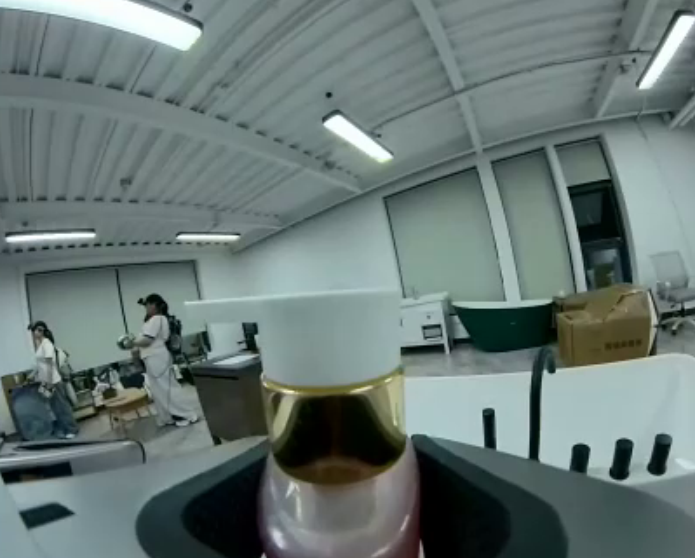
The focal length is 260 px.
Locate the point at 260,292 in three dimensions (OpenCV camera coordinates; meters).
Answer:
(-2.030, 0.279, 5.977)

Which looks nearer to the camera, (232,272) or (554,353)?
(554,353)

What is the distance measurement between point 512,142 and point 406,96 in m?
1.923

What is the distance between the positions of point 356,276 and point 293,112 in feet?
9.401

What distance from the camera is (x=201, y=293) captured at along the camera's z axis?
5.334 m

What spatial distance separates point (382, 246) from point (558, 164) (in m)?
2.901

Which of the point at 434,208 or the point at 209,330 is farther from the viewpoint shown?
the point at 209,330

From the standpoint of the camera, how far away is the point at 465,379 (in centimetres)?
111.8

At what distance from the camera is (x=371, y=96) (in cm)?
236.7

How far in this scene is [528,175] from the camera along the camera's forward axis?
3230 millimetres

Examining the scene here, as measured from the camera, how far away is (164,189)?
3049mm

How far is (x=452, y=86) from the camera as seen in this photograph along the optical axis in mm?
2291

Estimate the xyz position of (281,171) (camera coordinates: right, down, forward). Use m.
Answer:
(-0.907, -1.497, 3.540)

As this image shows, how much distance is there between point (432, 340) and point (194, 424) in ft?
10.470

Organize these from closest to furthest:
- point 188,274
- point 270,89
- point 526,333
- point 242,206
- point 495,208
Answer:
point 270,89 → point 526,333 → point 495,208 → point 242,206 → point 188,274

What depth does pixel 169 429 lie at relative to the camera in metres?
2.317

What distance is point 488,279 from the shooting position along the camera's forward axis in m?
3.600
